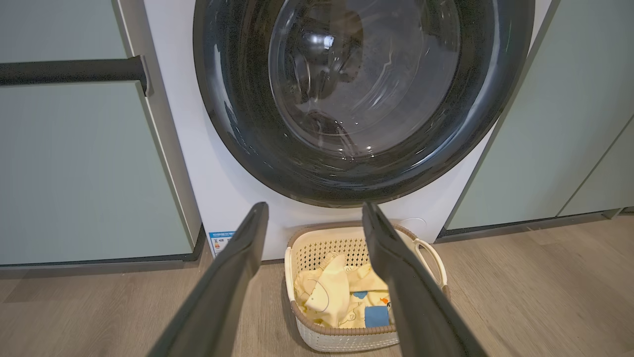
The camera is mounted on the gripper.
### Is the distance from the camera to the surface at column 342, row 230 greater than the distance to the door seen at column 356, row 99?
Yep

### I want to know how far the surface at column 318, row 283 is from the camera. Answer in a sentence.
Along the camera's viewing axis, the surface at column 318, row 283 is 0.429 metres out.

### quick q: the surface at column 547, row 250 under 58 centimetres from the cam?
Nope

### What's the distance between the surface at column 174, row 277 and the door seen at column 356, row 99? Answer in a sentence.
The segment joining the surface at column 174, row 277 and the door seen at column 356, row 99 has a length of 0.616 metres.

